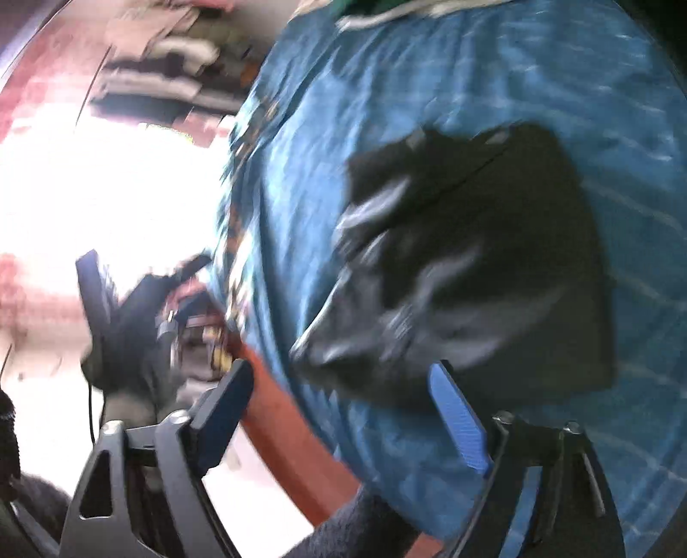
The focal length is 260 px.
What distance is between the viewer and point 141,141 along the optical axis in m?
1.145

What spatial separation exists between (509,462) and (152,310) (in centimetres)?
39.1

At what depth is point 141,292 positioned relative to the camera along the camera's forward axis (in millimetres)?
288

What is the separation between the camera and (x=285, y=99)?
0.471m

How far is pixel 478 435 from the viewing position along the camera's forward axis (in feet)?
0.228

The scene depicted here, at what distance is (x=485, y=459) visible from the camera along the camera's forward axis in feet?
0.205

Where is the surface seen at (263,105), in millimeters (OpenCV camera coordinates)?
(-206, -483, 548)

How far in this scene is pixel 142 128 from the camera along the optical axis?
1071mm

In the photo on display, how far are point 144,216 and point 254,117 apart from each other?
1585 mm

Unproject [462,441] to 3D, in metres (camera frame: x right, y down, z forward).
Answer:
(0.045, 0.058, 0.081)

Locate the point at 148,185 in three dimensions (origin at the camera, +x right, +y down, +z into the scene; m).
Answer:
(-1.387, -0.742, 1.404)

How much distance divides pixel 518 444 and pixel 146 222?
2.236m

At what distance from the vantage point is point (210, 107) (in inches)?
47.19

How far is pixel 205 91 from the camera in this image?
1.070 metres

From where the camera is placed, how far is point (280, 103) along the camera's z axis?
1.593ft
